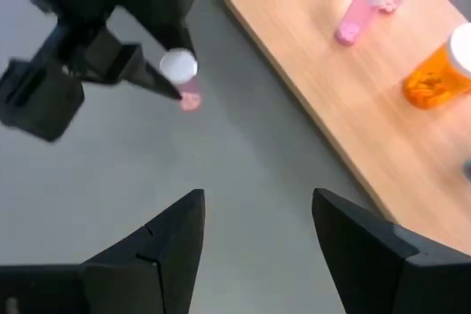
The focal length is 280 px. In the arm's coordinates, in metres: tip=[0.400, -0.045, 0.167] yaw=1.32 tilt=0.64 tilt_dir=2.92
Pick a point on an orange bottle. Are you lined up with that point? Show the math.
Orange bottle: pixel (470, 60)
Spot straight below the gripper: (251, 226)
Error right in the picture: about 0.153 m
Error up in the picture: about 0.109 m
Picture right, in the arm's axes = (cos(yaw), sin(yaw)) = (cos(1.32), sin(1.32)) = (0.248, 0.969)
Picture up, in the arm's axes = (-sin(yaw), cos(yaw)) = (-0.969, 0.248)
Move = error right * picture right + error up * picture up = 0.153 * (0.248, 0.969) + 0.109 * (-0.969, 0.248) = (-0.068, 0.175) m
Target = tip + move = (0.400, -0.045) + (-0.068, 0.175) = (0.332, 0.130) m
Length of the move = sqrt((-0.068)^2 + 0.175^2) = 0.188 m
Lined up (within 0.02 m)? 0.188 >= 0.02, so no
